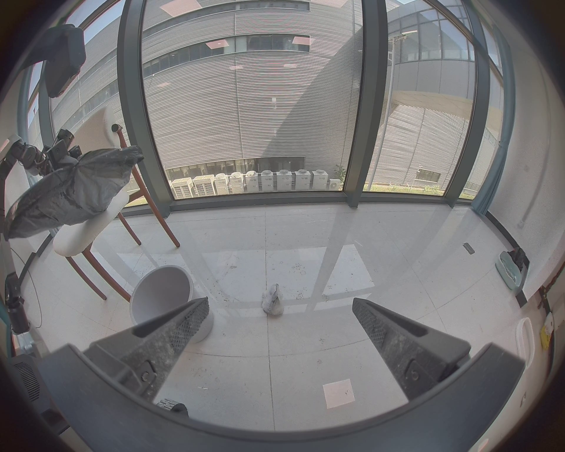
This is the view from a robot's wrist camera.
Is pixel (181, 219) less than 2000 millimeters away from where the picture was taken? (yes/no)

Yes

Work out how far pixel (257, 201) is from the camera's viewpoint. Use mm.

1103

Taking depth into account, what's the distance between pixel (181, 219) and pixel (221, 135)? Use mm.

660

